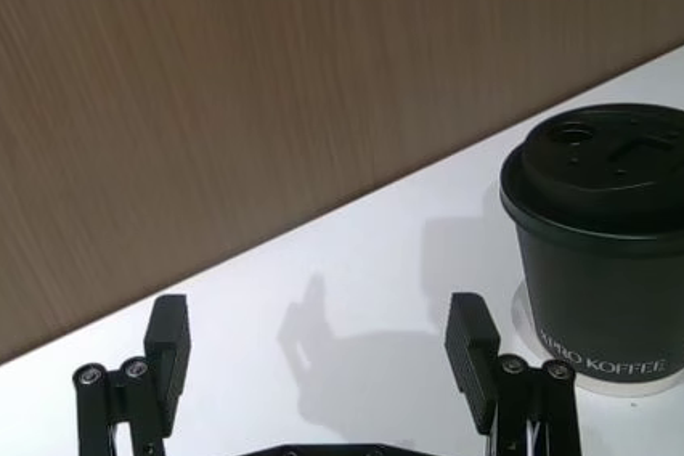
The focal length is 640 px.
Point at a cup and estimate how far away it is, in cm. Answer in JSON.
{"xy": [627, 238], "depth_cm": 21.6}
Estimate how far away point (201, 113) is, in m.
0.379
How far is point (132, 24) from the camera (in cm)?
34.1
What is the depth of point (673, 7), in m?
0.533
